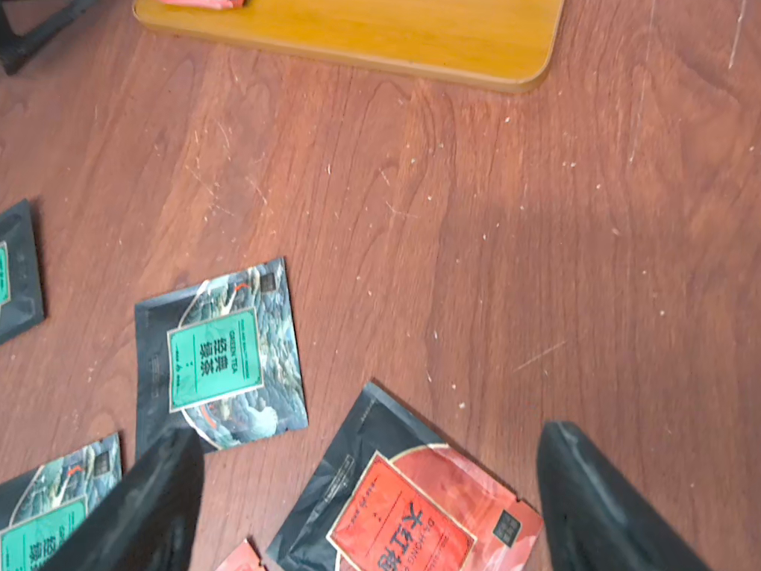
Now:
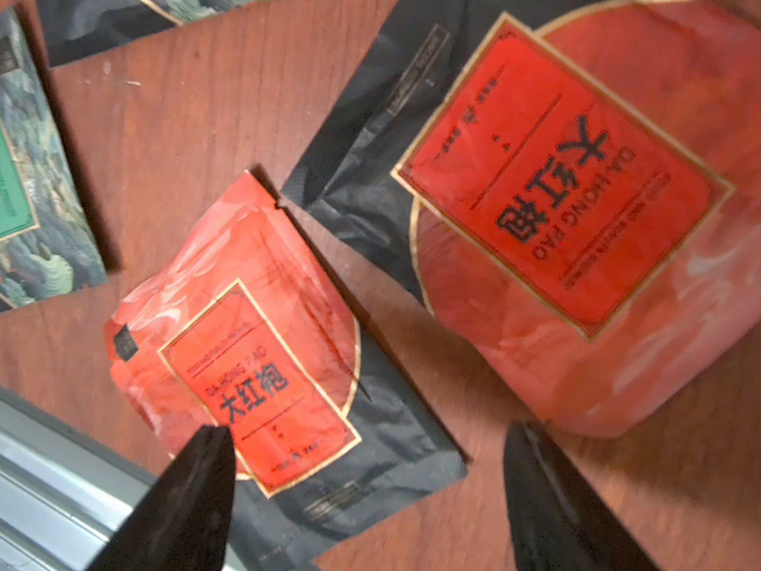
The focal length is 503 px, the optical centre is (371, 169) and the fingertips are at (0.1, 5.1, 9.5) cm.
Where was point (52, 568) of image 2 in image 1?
out of view
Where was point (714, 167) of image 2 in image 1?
[466, 528]
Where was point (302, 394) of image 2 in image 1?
out of view
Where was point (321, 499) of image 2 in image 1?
out of view
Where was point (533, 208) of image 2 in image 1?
[393, 555]
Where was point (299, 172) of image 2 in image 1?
[277, 539]
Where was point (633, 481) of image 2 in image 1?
out of view
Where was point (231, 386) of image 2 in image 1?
out of view
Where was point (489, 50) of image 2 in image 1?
[370, 468]
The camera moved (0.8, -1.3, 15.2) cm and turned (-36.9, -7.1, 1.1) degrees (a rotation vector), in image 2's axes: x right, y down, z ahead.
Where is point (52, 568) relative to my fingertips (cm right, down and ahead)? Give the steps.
In image 1: out of view, so can't triangulate
Estimated depth ≈ 18.9 cm
Right of the camera ≈ -12.0 cm
Down from the camera ≈ 14.0 cm
From the fingertips = (right, down, depth) - fingertips = (-12.0, 14.0, 18.9) - (0.1, 5.1, 9.5) = (-12.1, 8.9, 9.4) cm
Between the fingers? no
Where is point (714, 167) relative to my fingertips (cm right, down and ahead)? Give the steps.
In image 1: (466, 528)
Lens distortion: small
Without the rotation = (466, 528) rotated by (36.9, 7.1, -1.1) degrees = (513, 158)
Parallax in x = 513 - 714 = -201 px
Pixels from centre = 513 - 371 = 142 px
Depth = (focal length * move right - pixels from centre * move ahead) / parallax = (503 * 0.8 - 142 * 15.2) / (-201) = (402.4 - 2158.4) / (-201) = -1756 / (-201) = 8.7 cm
Right of the camera = (x - centre x) * depth / focal length = (714 - 371) * 8.7 / 503 = 5.9 cm
Down from the camera = (y - centre y) * depth / focal length = (167 - 169) * 8.7 / 503 = 0.0 cm
From the fingertips = (right, down, depth) - fingertips = (5.9, 0.0, 8.7) - (0.1, 5.1, 9.5) = (5.8, -5.1, -0.8) cm
Between the fingers? no
